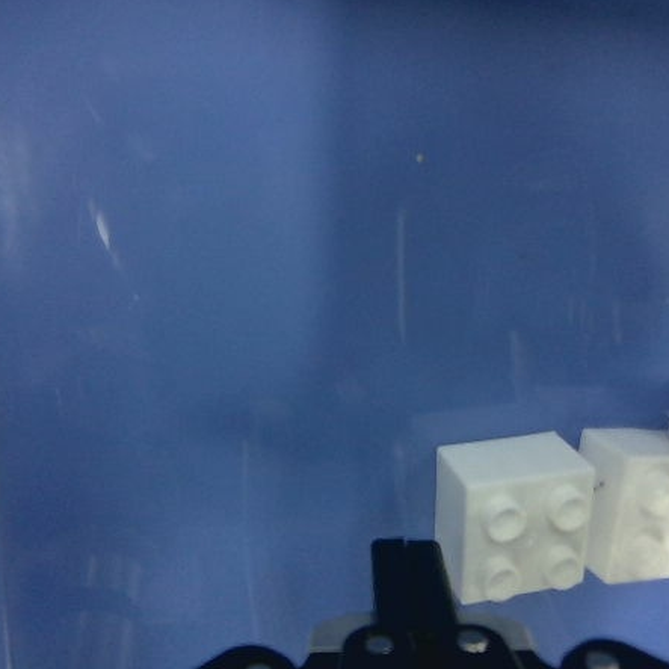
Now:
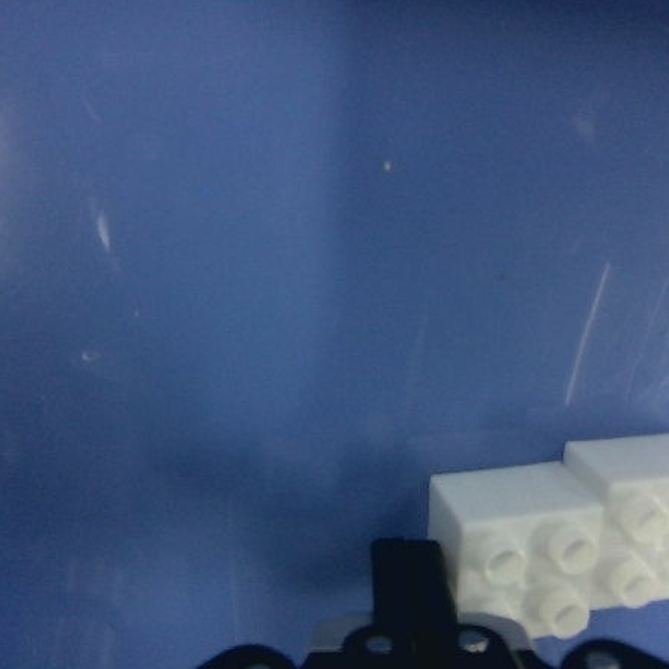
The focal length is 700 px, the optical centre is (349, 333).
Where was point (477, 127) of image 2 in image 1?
[484, 122]
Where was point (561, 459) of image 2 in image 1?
[571, 429]
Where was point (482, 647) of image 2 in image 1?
on the gripper
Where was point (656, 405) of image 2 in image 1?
[660, 376]
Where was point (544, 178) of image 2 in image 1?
[547, 167]
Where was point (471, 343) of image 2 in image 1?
[484, 323]
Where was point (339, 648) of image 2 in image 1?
on the gripper
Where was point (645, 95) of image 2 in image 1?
[640, 86]
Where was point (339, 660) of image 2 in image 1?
on the gripper
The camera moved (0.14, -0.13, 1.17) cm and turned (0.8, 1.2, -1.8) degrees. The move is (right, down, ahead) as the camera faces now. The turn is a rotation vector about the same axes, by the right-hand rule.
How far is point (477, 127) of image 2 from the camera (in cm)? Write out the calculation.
Same point in image 1: (484, 122)
Lens distortion: small
With the camera's turn undone = (484, 122) rotated by (-0.8, -1.2, 1.8) degrees = (475, 137)
Shift in y = 137 - 127 = 10 px
Pixels from centre = 137 - 333 = -196 px
Depth = (focal length × move down - pixels from centre × move ahead) / shift = (700 × (-0.13) - (-196) × 1.17) / 10 = (-91 - (-229.32)) / 10 = 138.32 / 10 = 13.8 cm
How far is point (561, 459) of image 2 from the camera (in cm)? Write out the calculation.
Same point in image 1: (571, 429)
Lens distortion: small
With the camera's turn undone = (571, 429) rotated by (-0.8, -1.2, 1.8) degrees = (552, 445)
Shift in y = 445 - 459 = -14 px
Pixels from centre = 445 - 333 = 112 px
Depth = (focal length × move down - pixels from centre × move ahead) / shift = (700 × (-0.13) - 112 × 1.17) / (-14) = (-91 - 131.04) / (-14) = -222.04 / (-14) = 15.9 cm
